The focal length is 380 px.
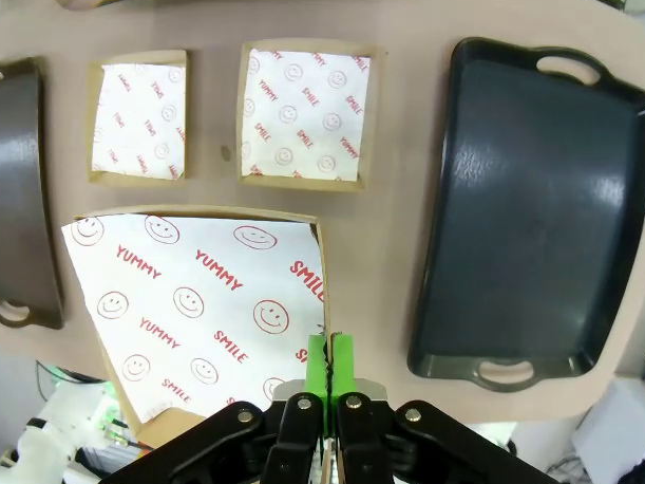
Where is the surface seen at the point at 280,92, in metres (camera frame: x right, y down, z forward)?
(-0.043, -0.153, 0.370)

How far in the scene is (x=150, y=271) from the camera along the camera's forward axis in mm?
160

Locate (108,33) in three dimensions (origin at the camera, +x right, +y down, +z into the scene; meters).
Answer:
(-0.252, -0.249, 0.356)

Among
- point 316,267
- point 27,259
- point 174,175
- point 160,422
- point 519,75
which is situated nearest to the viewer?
point 316,267

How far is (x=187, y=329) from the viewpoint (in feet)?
0.546

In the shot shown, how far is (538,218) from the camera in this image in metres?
0.389

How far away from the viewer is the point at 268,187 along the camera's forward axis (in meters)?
0.406

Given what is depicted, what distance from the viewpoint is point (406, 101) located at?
0.368 m

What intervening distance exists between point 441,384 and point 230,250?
1.394ft

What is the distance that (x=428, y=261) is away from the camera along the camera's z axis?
0.397 meters

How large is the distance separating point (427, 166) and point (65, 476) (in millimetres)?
1217

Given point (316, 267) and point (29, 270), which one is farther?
point (29, 270)

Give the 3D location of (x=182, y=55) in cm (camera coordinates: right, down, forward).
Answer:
(-15.1, -20.2, 36.1)

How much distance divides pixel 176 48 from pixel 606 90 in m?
0.489

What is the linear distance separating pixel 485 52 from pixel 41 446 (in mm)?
906

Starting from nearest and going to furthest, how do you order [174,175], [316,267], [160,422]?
[316,267] < [160,422] < [174,175]

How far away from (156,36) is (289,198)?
9.51 inches

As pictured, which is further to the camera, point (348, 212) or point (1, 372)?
point (1, 372)

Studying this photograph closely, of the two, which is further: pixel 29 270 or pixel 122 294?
pixel 29 270

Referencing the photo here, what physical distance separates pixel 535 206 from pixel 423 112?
0.543 ft

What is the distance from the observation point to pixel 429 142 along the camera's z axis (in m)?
0.379

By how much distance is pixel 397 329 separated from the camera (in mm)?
452

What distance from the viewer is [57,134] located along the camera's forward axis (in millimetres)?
398
